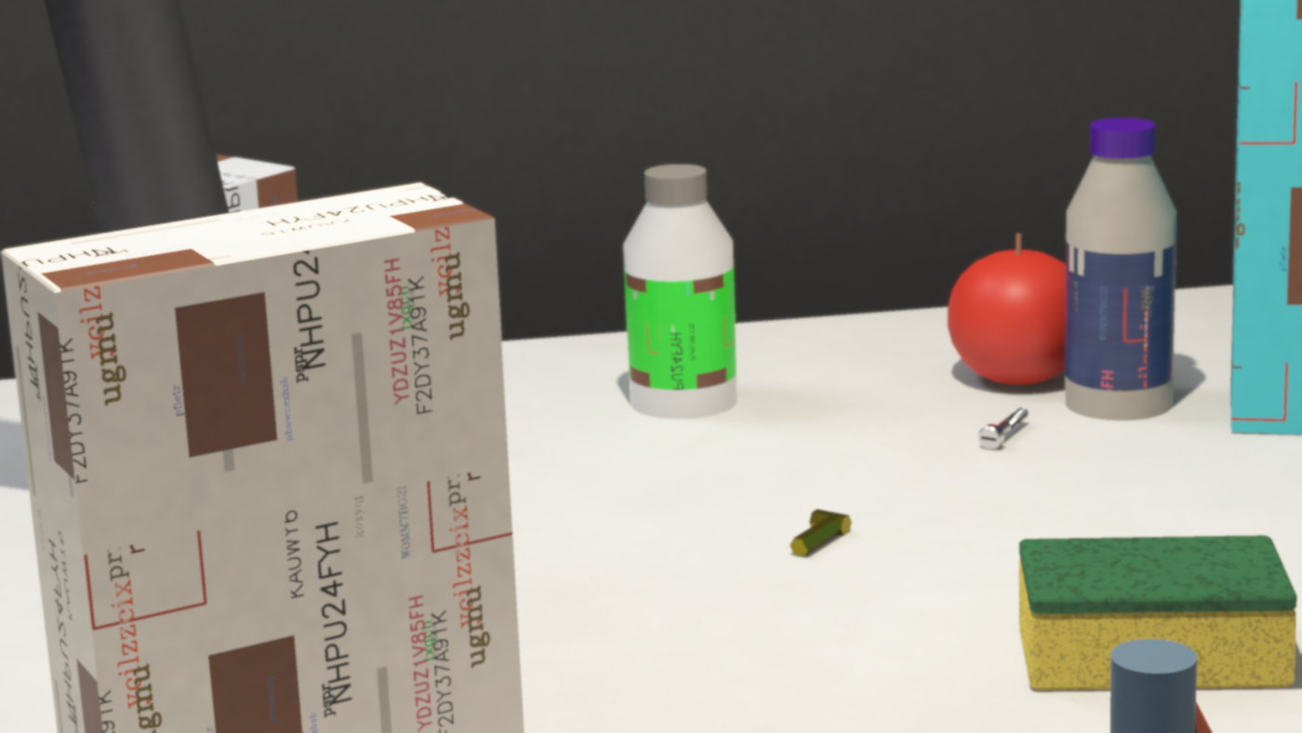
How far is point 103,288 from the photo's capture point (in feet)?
2.717

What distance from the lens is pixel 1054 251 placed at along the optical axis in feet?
5.245

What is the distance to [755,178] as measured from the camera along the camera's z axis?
1560 mm

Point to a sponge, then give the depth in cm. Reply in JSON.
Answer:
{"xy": [1156, 599], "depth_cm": 98.3}

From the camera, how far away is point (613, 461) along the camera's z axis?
4.131ft

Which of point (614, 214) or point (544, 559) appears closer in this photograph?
point (544, 559)

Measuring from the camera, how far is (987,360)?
132.2 cm

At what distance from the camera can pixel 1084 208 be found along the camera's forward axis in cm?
126.8

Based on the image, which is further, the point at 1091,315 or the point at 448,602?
the point at 1091,315

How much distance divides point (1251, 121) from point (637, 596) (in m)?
0.364

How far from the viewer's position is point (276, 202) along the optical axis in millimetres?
1314

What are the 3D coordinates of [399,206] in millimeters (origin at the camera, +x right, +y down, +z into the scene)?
(-85, -54, 906)

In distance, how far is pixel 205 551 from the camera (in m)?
0.867

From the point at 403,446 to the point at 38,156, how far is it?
67.6 cm

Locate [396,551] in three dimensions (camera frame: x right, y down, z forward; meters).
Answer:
(-0.085, 0.062, 0.901)

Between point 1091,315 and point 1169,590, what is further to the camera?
point 1091,315

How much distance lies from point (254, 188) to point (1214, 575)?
52.8 cm

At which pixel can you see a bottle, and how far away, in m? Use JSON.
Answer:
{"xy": [1121, 279], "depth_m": 1.265}

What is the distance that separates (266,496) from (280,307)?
6.3 centimetres
